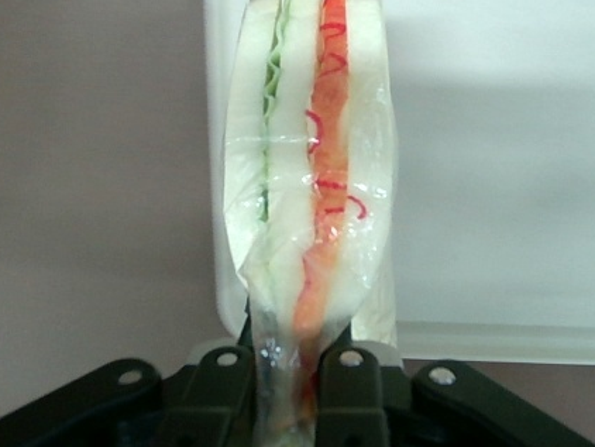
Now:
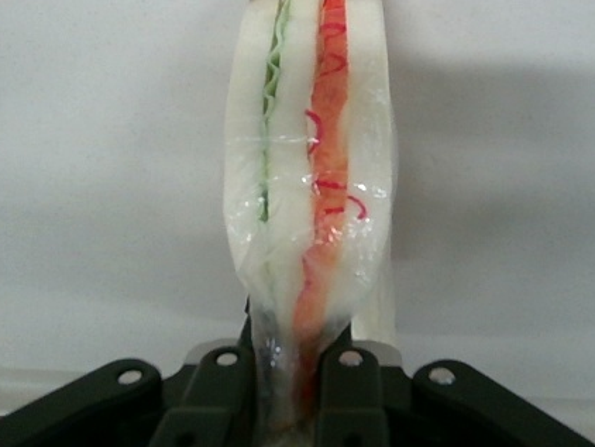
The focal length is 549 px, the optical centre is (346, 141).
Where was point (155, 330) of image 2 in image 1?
[411, 285]
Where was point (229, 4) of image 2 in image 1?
[500, 26]
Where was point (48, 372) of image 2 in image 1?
hidden
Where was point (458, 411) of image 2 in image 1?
on the gripper
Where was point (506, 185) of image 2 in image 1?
out of view
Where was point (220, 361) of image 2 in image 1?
on the gripper
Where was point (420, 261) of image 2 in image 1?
out of view
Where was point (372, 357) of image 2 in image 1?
on the gripper
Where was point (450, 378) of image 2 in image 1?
on the gripper
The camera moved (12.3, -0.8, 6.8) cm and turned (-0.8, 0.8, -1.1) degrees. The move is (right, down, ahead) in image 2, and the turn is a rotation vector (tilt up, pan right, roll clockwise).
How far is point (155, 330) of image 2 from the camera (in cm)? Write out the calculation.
Same point in image 1: (411, 285)
Lens distortion: small
Without the rotation = (411, 285) rotated by (0.8, -0.8, 1.1) degrees = (400, 278)
Shift in x = 400 - 155 = 245 px
Pixels from centre = 400 - 346 = 54 px
Depth = (focal length * move right - pixels from centre * move ahead) / shift = (549 * 12.3 - 54 * 6.8) / 245 = (6752.7 - 367.2) / 245 = 6385.5 / 245 = 26.1 cm
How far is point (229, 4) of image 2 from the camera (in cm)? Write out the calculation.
Same point in image 1: (500, 26)
Lens distortion: small
Without the rotation = (500, 26) rotated by (0.8, -0.8, 1.1) degrees = (494, 21)
Shift in x = 494 - 229 = 265 px
Pixels from centre = 494 - 346 = 148 px
Depth = (focal length * move right - pixels from centre * move ahead) / shift = (549 * 12.3 - 148 * 6.8) / 265 = (6752.7 - 1006.4) / 265 = 5746.3 / 265 = 21.7 cm
